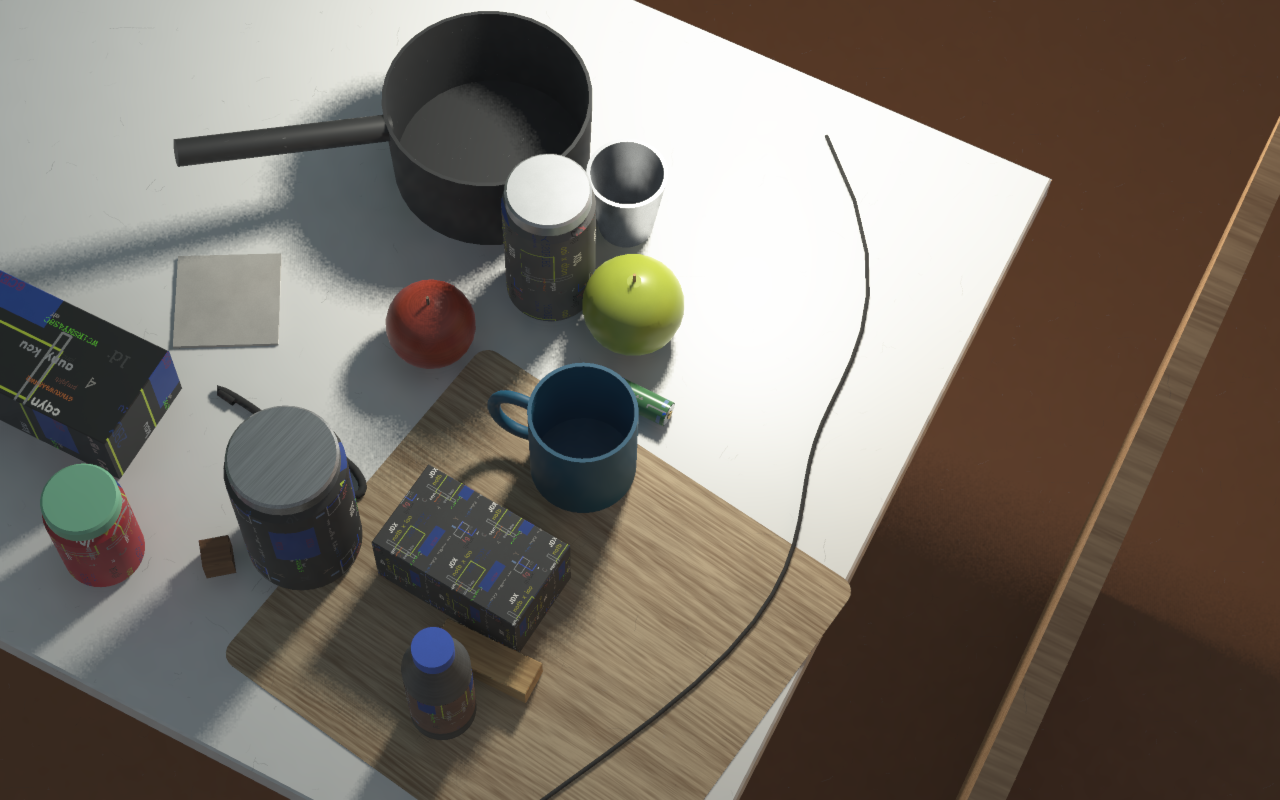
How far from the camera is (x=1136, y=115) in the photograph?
2.81m

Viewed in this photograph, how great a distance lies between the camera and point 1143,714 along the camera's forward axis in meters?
2.46

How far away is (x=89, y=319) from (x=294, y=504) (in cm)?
28.1

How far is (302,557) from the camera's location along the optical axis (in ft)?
5.47

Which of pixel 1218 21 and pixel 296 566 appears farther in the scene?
pixel 1218 21

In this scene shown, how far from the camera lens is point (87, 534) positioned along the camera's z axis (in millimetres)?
1640

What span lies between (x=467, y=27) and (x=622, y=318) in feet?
0.97

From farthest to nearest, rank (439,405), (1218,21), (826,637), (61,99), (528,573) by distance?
(1218,21)
(826,637)
(61,99)
(439,405)
(528,573)

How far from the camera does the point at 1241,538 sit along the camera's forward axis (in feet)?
8.38

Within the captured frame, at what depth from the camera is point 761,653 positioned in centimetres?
171.2

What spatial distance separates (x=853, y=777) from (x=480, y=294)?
0.83 metres

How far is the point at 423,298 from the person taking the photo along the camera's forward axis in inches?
69.74

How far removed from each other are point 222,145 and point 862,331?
531 millimetres

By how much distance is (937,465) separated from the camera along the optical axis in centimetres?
258.8

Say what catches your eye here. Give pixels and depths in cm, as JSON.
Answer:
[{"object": "pot", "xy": [452, 119], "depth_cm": 192.1}, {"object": "mug", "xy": [580, 429], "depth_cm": 179.0}]

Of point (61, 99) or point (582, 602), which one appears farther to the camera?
point (61, 99)

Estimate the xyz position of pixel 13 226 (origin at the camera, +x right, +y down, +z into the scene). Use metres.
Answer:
(-0.517, -0.143, 1.870)

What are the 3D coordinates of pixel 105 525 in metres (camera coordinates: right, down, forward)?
(-0.388, 0.091, 1.644)
